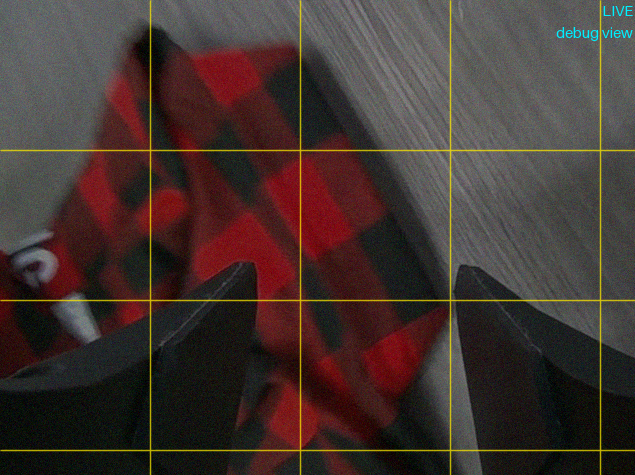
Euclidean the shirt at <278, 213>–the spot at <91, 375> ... 16.0 cm
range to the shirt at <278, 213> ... 23.3 cm
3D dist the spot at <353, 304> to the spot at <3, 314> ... 24.9 cm
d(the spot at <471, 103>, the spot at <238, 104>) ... 10.0 cm
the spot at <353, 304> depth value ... 22.1 cm
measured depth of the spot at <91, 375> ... 7.6 cm
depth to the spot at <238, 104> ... 23.8 cm
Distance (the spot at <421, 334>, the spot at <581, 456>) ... 15.4 cm
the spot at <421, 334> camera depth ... 21.6 cm
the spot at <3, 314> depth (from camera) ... 35.5 cm
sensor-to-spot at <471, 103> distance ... 20.2 cm
